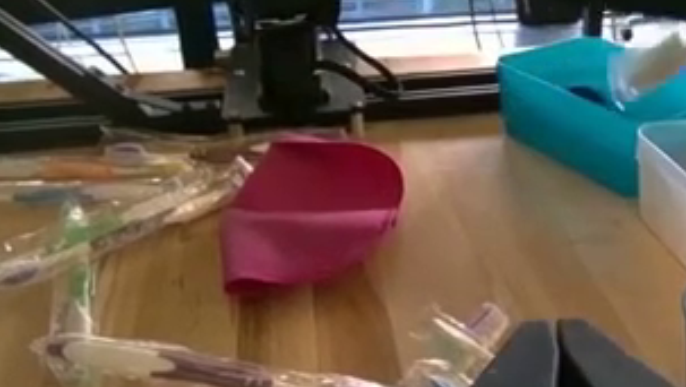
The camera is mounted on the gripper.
Is the spot at pixel (116, 216) nearer to the camera than the spot at pixel (444, 16), or the other way round? spot at pixel (116, 216)
In this picture, how far from the camera is the spot at pixel (349, 182) (cm)? 54.5
Estimate how far from the lens the spot at pixel (161, 254) is. Answer in cm. 52.5
What's the z-distance of the spot at pixel (655, 7) from the camera (cm)? 28.8
Quick one: depth of the spot at pixel (3, 333) (cm)? 46.2
Give an estimate of the distance between the spot at pixel (444, 16) and the spot at pixel (161, 254). Answer in cm. 338.7
Depth estimate for the spot at pixel (270, 345), please. Answer in cm. 42.9
Estimate how far the spot at pixel (270, 345) lies from the spot at pixel (3, 333) in the physical scene. Answer in cm. 15.4
